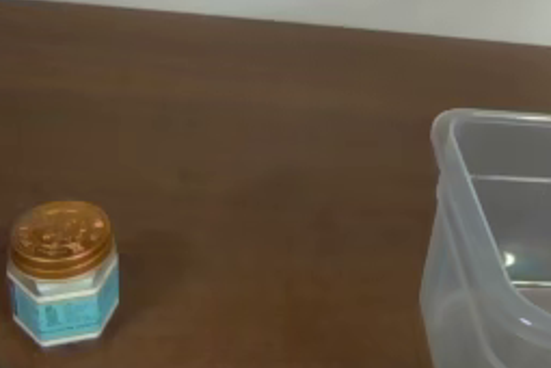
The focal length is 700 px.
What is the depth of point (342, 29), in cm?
63.6
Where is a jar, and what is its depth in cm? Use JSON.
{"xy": [63, 256], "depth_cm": 27.6}
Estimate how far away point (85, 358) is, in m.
0.29
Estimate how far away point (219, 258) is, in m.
0.36
